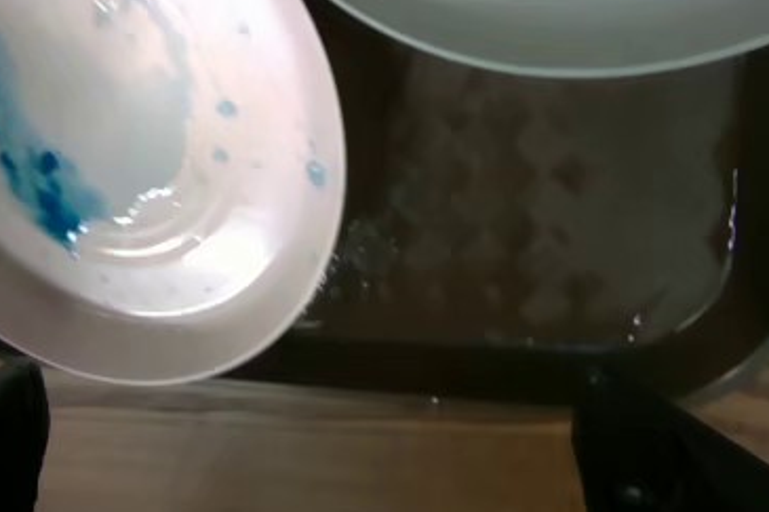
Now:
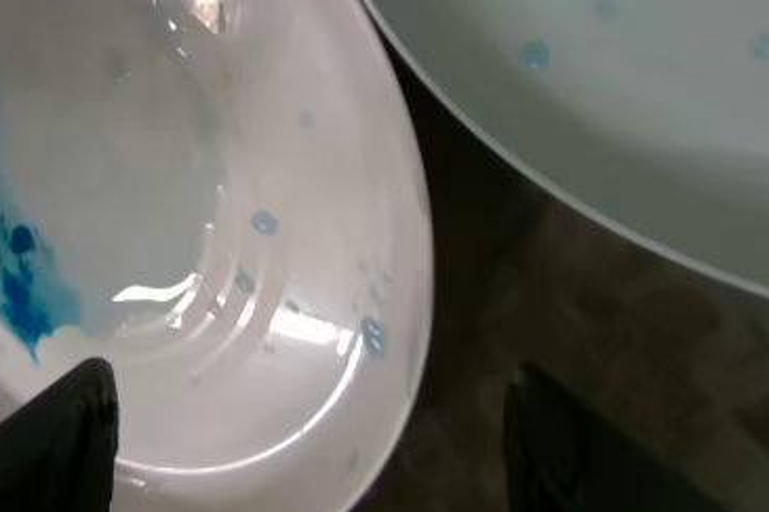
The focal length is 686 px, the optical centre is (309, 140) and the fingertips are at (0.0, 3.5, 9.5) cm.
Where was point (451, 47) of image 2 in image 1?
out of view
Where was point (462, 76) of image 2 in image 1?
out of view
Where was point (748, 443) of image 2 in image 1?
[561, 189]
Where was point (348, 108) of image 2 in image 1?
[269, 15]
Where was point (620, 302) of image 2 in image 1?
[469, 113]
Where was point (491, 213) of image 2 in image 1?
[377, 71]
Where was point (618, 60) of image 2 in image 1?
out of view
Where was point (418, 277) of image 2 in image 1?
[335, 124]
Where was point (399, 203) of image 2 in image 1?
[313, 74]
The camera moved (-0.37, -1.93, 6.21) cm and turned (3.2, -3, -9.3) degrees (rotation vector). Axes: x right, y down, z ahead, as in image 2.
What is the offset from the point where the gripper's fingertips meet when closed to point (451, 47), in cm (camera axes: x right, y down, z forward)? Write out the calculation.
In image 1: out of view, so can't triangulate
Depth ≈ 11.5 cm
Right of the camera = (x - centre x) * depth / focal length = (451 - 309) * 11.5 / 686 = 2.4 cm
Down from the camera = (y - centre y) * depth / focal length = (47 - 140) * 11.5 / 686 = -1.6 cm
Offset = (right, down, depth) - fingertips = (2.4, -1.6, 11.5) - (0.0, 3.5, 9.5) = (2.4, -5.1, 2.0) cm
Between the fingers? no
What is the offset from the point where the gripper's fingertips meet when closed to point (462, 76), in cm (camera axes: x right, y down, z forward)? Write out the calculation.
In image 1: out of view, so can't triangulate
Depth ≈ 11.3 cm
Right of the camera = (x - centre x) * depth / focal length = (462 - 309) * 11.3 / 686 = 2.5 cm
Down from the camera = (y - centre y) * depth / focal length = (76 - 140) * 11.3 / 686 = -1.1 cm
Offset = (right, down, depth) - fingertips = (2.5, -1.1, 11.3) - (0.0, 3.5, 9.5) = (2.5, -4.6, 1.8) cm
Between the fingers? no
